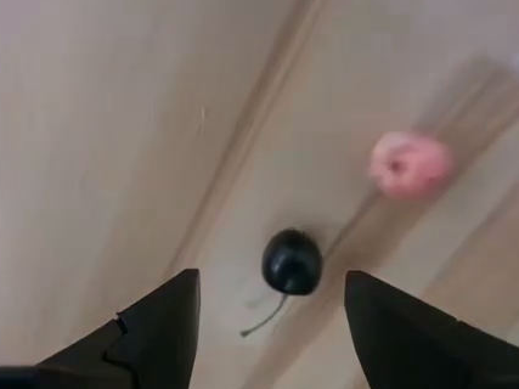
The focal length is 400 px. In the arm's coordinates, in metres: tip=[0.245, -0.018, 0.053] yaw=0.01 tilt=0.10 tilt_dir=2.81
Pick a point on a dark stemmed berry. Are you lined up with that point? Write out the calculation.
Dark stemmed berry: at (292, 261)
Where the gripper would land: (276, 219)
Gap right in the image ≈ 0.006 m
Gap up in the image ≈ -0.009 m
Image right, in the arm's axes = (cos(yaw), sin(yaw)) = (cos(0.01), sin(0.01)) = (1.000, 0.010)
Image up, in the arm's axes = (-sin(yaw), cos(yaw)) = (-0.010, 1.000)
Move = gap right × image right + gap up × image up = 0.006 × (1.000, 0.010) + (-0.009) × (-0.010, 1.000) = (0.006, -0.009) m
Target = tip + move = (0.245, -0.018) + (0.006, -0.009) = (0.251, -0.027) m
Distance to move = √(0.006² + (-0.009)²) = 0.011 m
Lined up (within 0.02 m)? 0.011 < 0.02, so yes
